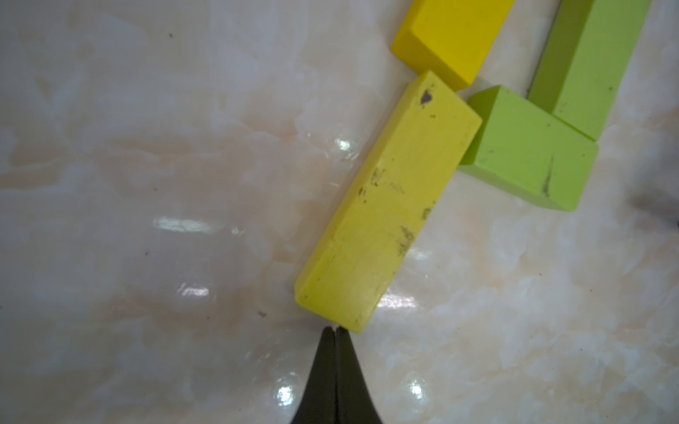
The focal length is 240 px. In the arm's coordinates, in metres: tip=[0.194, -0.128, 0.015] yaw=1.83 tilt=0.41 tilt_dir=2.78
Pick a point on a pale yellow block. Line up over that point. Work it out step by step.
Pale yellow block: pixel (389, 205)
Where the gripper would land: (332, 329)
Error right in the picture ~ 0.017 m
Error up in the picture ~ 0.051 m
Picture right, in the arm's axes = (cos(yaw), sin(yaw)) = (cos(1.83), sin(1.83)) = (-0.256, 0.967)
Picture up, in the arm's axes = (-sin(yaw), cos(yaw)) = (-0.967, -0.256)
Move = error right * picture right + error up * picture up = 0.017 * (-0.256, 0.967) + 0.051 * (-0.967, -0.256) = (-0.054, 0.003) m
Target = tip + move = (0.194, -0.128) + (-0.054, 0.003) = (0.140, -0.125) m
Distance to move = sqrt((-0.054)**2 + 0.003**2) = 0.054 m
Already lined up (within 0.02 m)? 0.054 >= 0.02, so no
